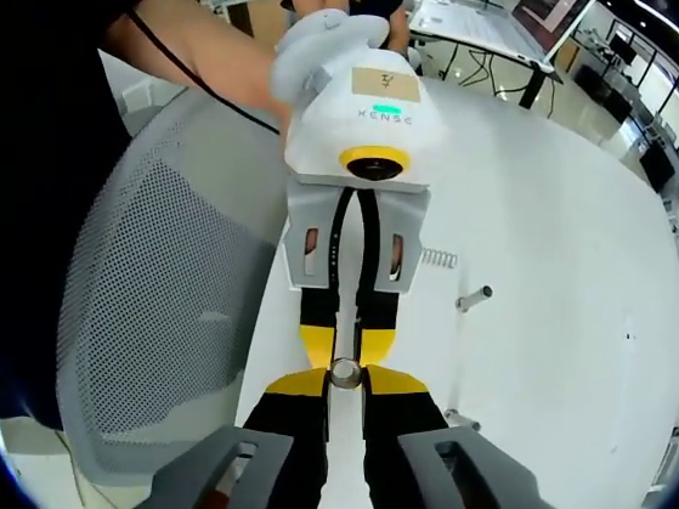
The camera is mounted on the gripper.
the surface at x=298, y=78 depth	83 mm
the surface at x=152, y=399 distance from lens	161 mm
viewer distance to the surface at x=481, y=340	234 mm
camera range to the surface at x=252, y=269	285 mm
